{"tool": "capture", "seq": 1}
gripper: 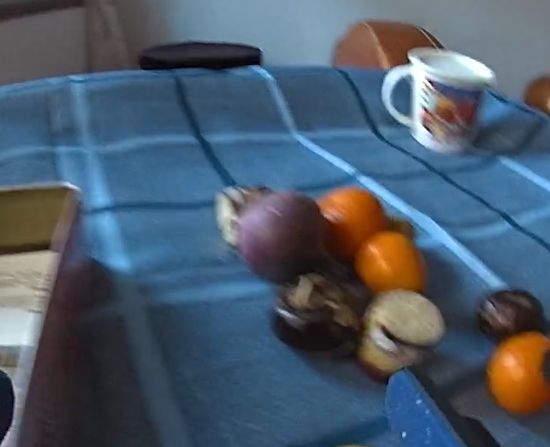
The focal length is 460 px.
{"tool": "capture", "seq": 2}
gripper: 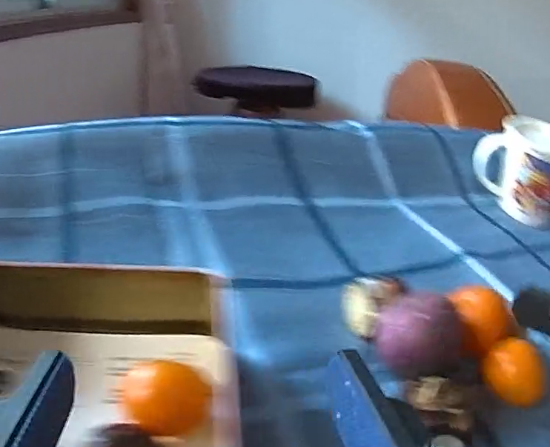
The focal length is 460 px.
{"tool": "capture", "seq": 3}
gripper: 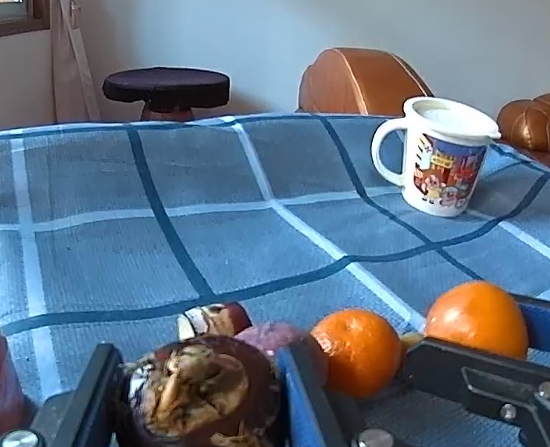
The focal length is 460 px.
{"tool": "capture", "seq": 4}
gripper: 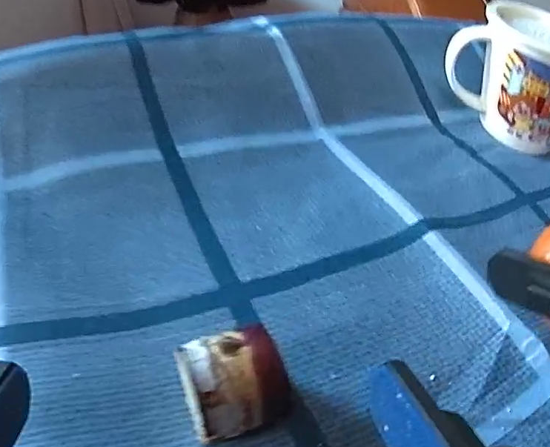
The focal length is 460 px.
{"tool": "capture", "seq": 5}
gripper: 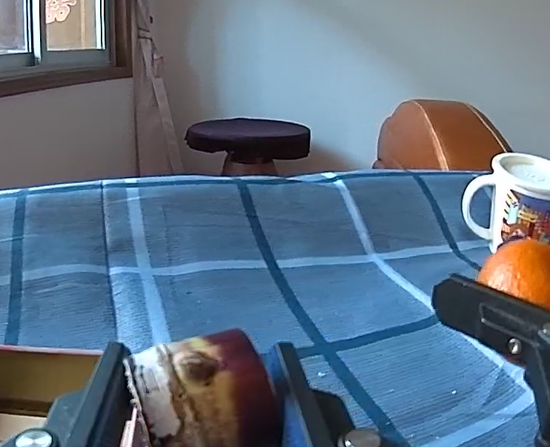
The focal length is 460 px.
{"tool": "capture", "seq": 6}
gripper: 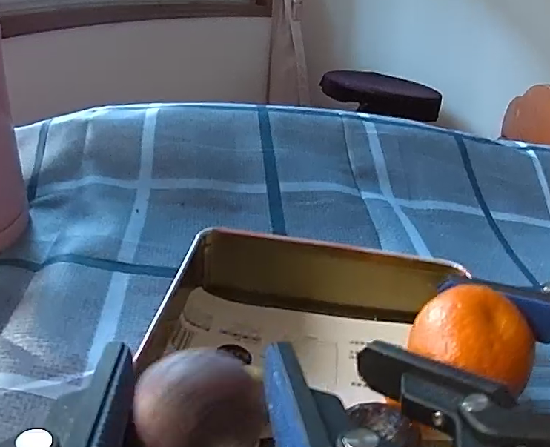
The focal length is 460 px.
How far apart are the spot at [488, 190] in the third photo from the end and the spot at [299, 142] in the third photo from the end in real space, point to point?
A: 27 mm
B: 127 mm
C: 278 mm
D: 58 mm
B: 127 mm

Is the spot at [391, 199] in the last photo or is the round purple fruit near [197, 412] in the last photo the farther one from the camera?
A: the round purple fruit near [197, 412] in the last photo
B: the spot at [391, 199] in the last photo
B: the spot at [391, 199] in the last photo

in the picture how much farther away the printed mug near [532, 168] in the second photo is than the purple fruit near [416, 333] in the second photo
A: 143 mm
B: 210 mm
B: 210 mm

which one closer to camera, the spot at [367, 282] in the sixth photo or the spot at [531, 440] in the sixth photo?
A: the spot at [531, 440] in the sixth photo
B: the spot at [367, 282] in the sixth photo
A: the spot at [531, 440] in the sixth photo

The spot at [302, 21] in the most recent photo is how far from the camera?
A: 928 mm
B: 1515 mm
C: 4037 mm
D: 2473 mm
D: 2473 mm

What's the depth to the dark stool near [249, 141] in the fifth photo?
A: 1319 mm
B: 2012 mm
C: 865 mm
B: 2012 mm

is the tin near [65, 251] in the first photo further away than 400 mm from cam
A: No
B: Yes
A: No

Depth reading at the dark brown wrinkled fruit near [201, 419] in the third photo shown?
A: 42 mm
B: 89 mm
B: 89 mm

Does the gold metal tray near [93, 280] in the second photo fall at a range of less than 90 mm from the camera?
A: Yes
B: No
B: No

